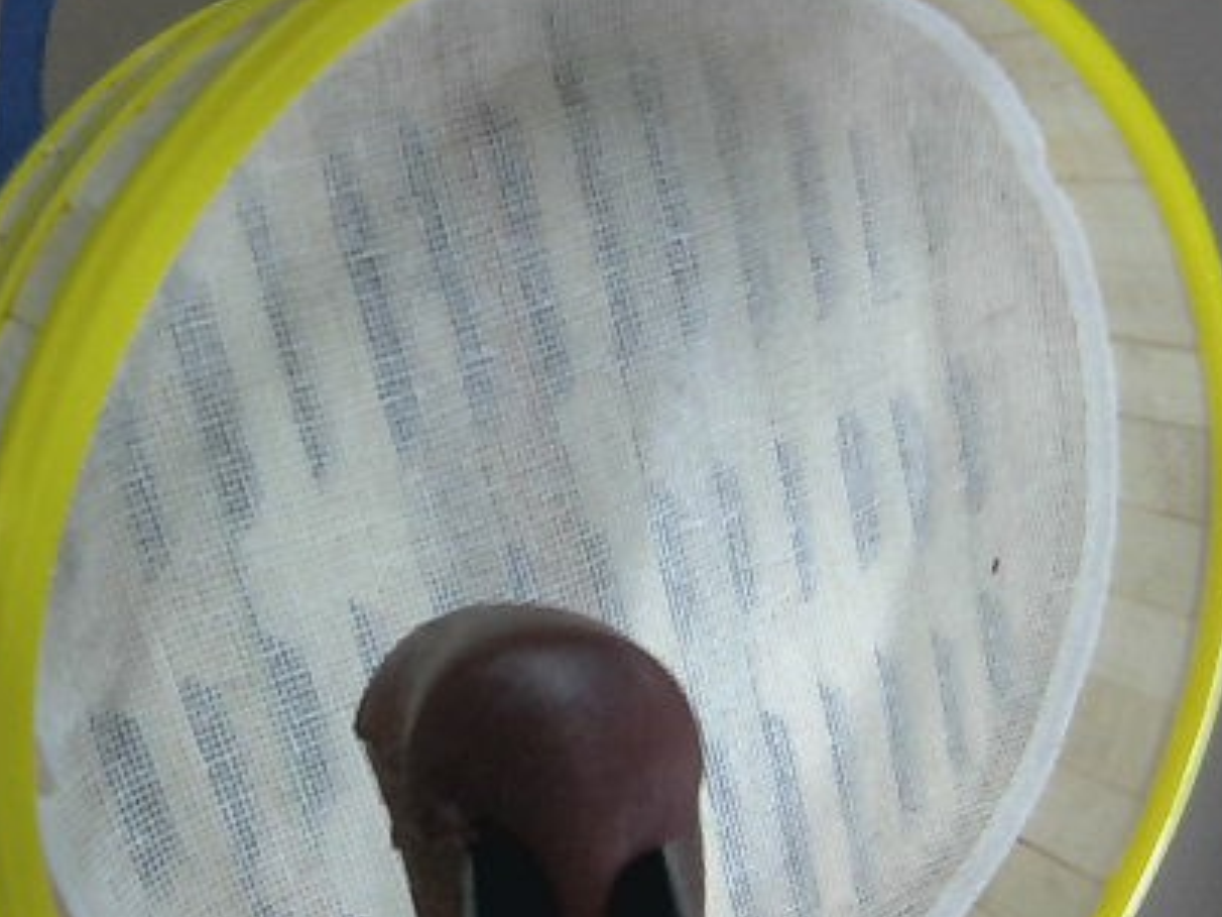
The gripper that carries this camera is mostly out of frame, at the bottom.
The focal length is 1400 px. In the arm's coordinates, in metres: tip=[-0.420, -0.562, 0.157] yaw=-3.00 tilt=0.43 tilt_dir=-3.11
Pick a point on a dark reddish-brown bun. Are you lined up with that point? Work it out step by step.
Dark reddish-brown bun: at (524, 764)
Going straight down, the gripper lands at: (332, 689)
Error right in the picture ≈ -0.012 m (as if seen from straight overhead; perspective puts the point's pixel right of the landing spot)
Error up in the picture ≈ 0.025 m (as if seen from straight overhead; perspective puts the point's pixel below the landing spot)
Picture right, in the arm's axes = (cos(yaw), sin(yaw)) = (cos(-3.00), sin(-3.00)) = (-0.990, -0.141)
Picture up, in the arm's axes = (-sin(yaw), cos(yaw)) = (0.141, -0.990)
Move = error right × picture right + error up × picture up = -0.012 × (-0.990, -0.141) + 0.025 × (0.141, -0.990) = (0.015, -0.023) m
New position = tip + move = (-0.420, -0.562) + (0.015, -0.023) = (-0.405, -0.585) m
Distance to move = √(0.015² + (-0.023)²) = 0.027 m
Lined up (within 0.02 m)? 0.027 ≥ 0.02, so no
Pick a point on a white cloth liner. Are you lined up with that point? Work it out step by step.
White cloth liner: at (688, 337)
Going straight down, the gripper lands at: (332, 689)
Error right in the picture ≈ 0.068 m
Error up in the picture ≈ 0.054 m
Picture right, in the arm's axes = (cos(yaw), sin(yaw)) = (cos(-3.00), sin(-3.00)) = (-0.990, -0.141)
Picture up, in the arm's axes = (-sin(yaw), cos(yaw)) = (0.141, -0.990)
Move = error right × picture right + error up × picture up = 0.068 × (-0.990, -0.141) + 0.054 × (0.141, -0.990) = (-0.060, -0.063) m
New position = tip + move = (-0.420, -0.562) + (-0.060, -0.063) = (-0.480, -0.625) m
Distance to move = √((-0.060)² + (-0.063)²) = 0.087 m
Lined up (within 0.02 m)? 0.087 ≥ 0.02, so no
